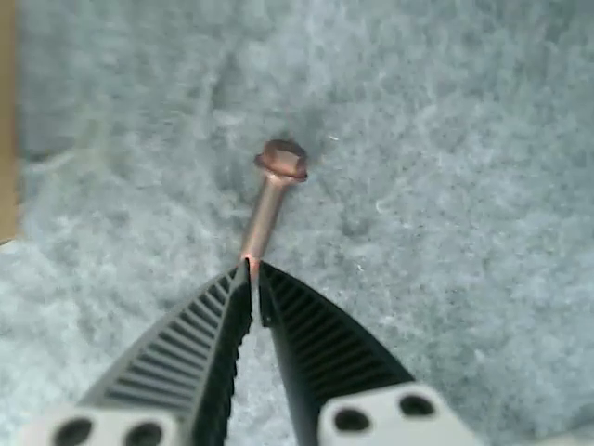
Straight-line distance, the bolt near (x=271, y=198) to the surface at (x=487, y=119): 3.0 inches.
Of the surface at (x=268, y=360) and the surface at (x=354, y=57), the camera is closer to the surface at (x=354, y=57).
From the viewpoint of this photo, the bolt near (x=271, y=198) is 5.7 inches away.
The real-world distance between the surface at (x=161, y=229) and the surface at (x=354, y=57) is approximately 3.5 inches.
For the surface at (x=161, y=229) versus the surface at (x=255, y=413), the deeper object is the surface at (x=255, y=413).
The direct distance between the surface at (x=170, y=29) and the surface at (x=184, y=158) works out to 1.6 inches.
